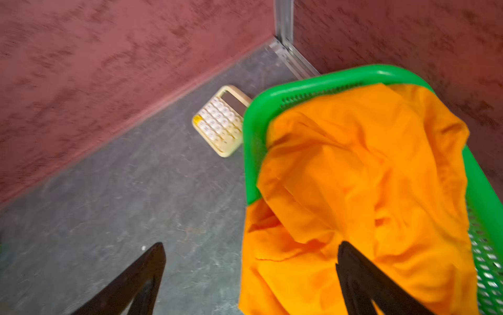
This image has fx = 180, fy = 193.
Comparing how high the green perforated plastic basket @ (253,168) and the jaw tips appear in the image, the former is higher.
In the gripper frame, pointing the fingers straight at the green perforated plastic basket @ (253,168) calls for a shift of 0.9 centimeters right and 4.3 centimeters down.
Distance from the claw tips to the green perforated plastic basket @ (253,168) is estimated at 15.9 centimeters.
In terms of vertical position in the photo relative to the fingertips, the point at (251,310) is further down.
